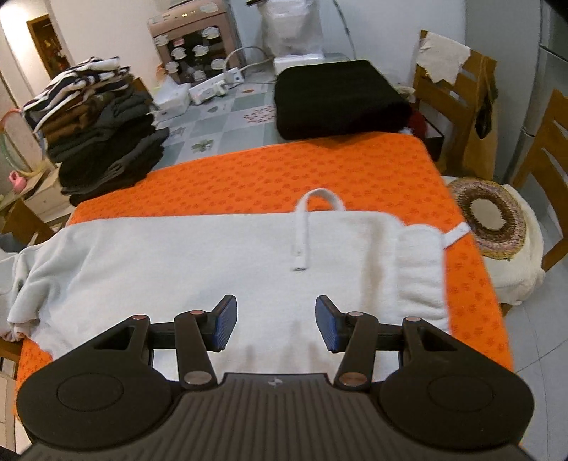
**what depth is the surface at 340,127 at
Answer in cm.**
43 cm.

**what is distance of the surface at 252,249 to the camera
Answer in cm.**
33 cm.

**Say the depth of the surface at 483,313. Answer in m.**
0.23 m.

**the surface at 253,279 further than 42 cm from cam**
Nope.

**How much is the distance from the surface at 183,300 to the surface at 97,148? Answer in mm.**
407 mm.

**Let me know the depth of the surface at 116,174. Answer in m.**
0.49 m.

